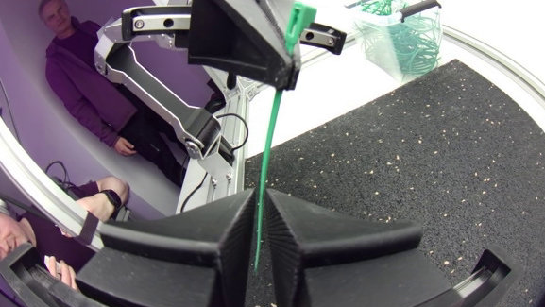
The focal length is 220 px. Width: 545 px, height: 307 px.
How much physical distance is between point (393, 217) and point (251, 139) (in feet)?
1.335

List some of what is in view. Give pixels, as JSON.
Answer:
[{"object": "transparent plastic bin", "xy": [400, 29]}]

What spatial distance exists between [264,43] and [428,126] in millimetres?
359

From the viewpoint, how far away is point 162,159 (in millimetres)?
1207

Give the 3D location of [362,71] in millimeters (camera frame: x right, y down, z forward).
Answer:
(249, -221, 523)

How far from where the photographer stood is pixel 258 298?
0.265m

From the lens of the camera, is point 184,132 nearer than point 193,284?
No

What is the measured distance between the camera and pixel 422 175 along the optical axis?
260mm

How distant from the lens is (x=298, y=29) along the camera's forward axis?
59 mm

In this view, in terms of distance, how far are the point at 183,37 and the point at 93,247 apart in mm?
211

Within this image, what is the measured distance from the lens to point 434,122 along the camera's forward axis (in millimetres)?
297

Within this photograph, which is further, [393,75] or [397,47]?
[393,75]

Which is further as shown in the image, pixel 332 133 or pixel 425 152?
pixel 332 133

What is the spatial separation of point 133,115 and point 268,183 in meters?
1.026

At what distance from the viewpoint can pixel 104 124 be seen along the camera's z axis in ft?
3.021

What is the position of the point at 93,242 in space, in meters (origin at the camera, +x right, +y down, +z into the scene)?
(-0.174, 0.094, 0.144)

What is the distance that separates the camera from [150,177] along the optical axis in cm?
131.5

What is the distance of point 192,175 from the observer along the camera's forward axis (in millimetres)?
599
